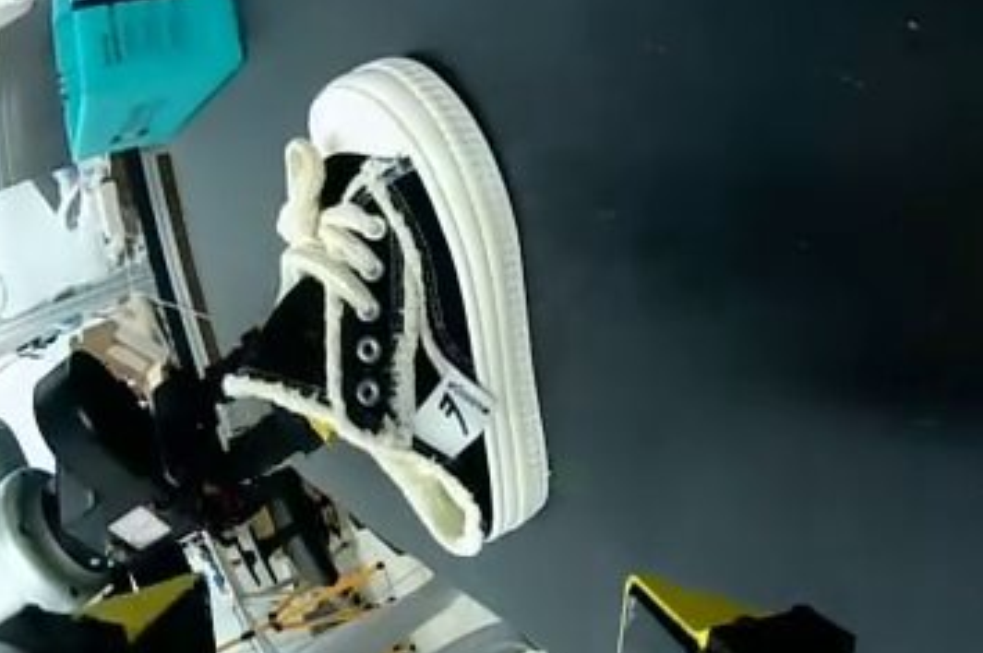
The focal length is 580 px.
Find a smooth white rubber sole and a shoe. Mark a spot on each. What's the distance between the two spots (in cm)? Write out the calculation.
Smooth white rubber sole: pixel (391, 106), depth: about 24.7 cm
Shoe: pixel (391, 341), depth: about 25.8 cm
Difference in the image plane: about 10.7 cm
Depth difference = 25.8 - 24.7 = 1.1 cm
Straight-line distance = sqrt(difference in the image plane^2 + depth difference^2) = sqrt(10.7^2 + 1.1^2) = 10.8 cm
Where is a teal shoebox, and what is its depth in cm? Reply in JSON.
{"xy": [145, 37], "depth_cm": 39.2}
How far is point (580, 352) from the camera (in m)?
0.257
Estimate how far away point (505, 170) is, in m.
0.256
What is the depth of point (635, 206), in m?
0.205
